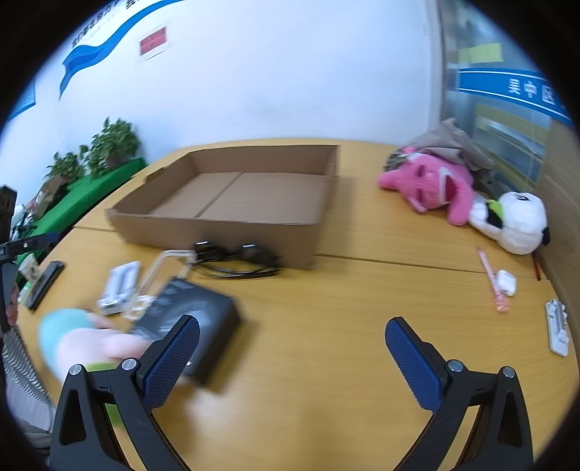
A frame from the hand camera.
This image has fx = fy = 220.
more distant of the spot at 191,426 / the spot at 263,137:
the spot at 263,137
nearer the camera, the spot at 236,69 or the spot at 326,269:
the spot at 326,269
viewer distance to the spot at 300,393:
19cm
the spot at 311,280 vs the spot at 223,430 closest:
the spot at 223,430
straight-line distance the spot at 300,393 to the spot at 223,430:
9cm
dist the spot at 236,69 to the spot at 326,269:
105cm
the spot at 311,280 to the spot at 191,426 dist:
24cm
